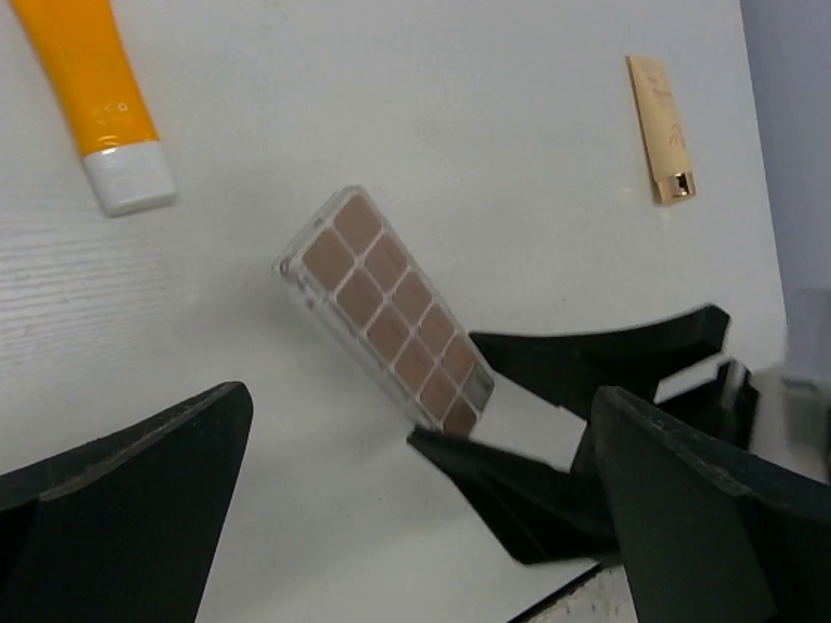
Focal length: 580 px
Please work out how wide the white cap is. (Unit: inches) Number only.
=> 1.3
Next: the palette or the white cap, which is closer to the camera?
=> palette
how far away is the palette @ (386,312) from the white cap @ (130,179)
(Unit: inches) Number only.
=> 6.0
